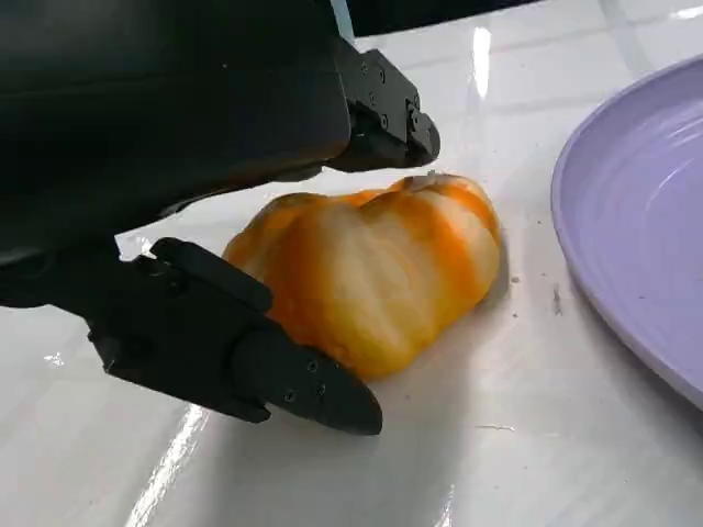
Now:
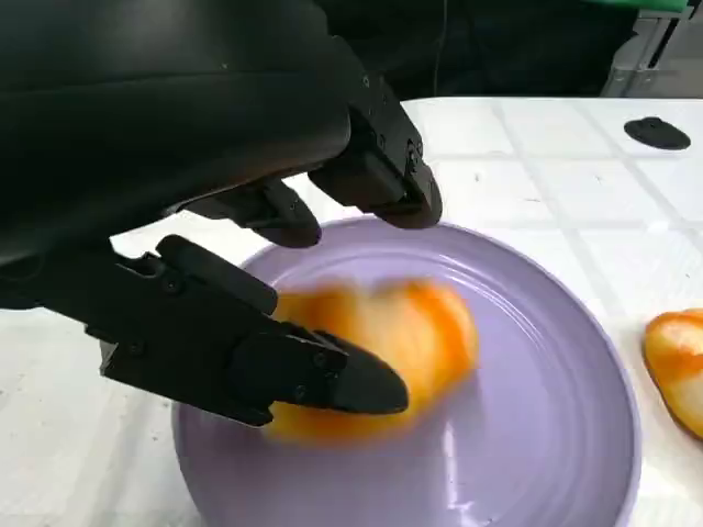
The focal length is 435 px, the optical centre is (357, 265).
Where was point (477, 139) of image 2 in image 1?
out of view
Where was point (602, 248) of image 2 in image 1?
out of view
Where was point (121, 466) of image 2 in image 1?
[479, 361]
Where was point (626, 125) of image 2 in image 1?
out of view
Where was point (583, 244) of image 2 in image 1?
out of view
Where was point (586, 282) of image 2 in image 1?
out of view
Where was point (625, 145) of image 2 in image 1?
out of view
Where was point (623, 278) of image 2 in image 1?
out of view
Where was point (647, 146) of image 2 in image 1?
out of view
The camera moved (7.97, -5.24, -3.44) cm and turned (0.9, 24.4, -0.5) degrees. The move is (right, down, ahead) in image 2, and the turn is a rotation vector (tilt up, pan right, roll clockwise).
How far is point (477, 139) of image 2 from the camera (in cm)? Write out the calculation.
Match in image 1: out of view, so can't triangulate
Estimated depth ~ 39.0 cm
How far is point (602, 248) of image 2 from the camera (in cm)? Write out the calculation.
Match in image 1: out of view, so can't triangulate
Estimated depth ~ 29.1 cm
